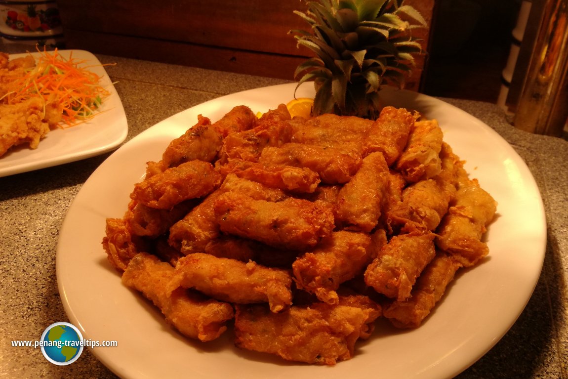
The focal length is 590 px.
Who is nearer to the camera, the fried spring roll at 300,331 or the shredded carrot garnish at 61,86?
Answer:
the fried spring roll
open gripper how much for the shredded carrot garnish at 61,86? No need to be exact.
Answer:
9cm
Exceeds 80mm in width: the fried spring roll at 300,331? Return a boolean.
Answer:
false
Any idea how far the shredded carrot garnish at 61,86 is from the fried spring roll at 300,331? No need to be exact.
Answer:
40cm
